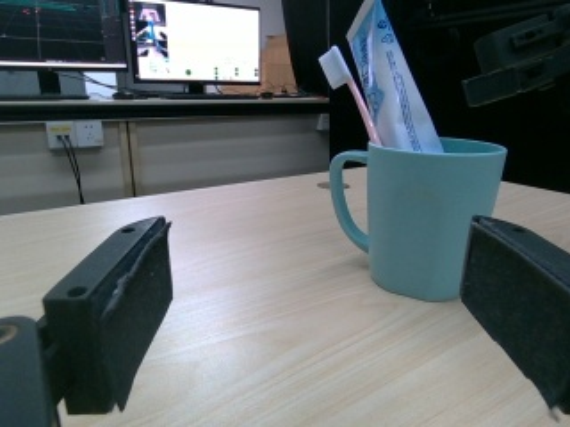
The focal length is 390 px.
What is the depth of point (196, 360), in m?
0.203
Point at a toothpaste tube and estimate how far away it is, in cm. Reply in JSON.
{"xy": [396, 107], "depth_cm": 26.9}
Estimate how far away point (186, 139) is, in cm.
152.2
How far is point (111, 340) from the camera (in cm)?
6.9
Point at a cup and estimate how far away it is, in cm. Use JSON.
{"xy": [431, 189], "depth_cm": 23.4}
